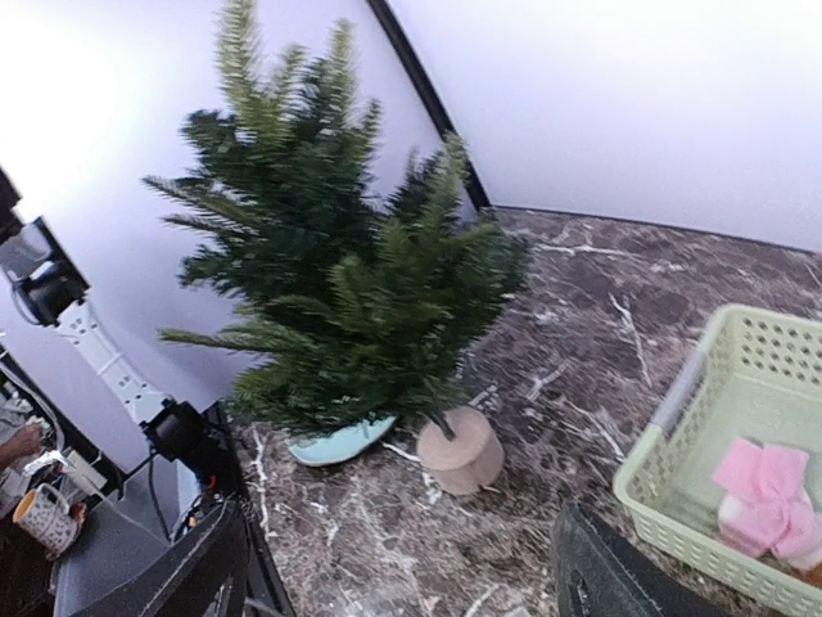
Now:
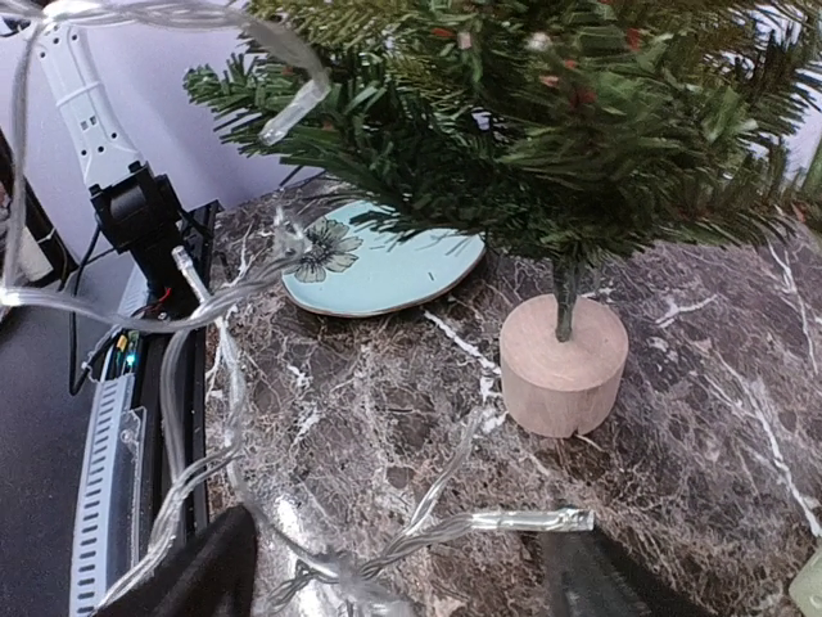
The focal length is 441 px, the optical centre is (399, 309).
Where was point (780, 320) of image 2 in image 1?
[618, 357]
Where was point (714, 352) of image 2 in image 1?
[568, 403]
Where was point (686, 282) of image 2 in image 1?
[547, 359]
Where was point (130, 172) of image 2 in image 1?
[163, 407]
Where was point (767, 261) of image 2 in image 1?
[609, 313]
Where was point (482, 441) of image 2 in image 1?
[431, 509]
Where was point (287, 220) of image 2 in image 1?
hidden
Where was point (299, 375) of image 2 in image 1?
[319, 507]
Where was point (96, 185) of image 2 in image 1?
[144, 421]
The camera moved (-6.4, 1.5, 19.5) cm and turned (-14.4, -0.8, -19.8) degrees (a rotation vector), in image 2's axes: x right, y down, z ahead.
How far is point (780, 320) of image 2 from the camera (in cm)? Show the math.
Same point in image 1: (618, 357)
Lens distortion: too large to triangulate
Depth ≈ 25.6 cm
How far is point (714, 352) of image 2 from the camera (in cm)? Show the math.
Same point in image 1: (568, 403)
Lens distortion: too large to triangulate
Depth ≈ 25.6 cm
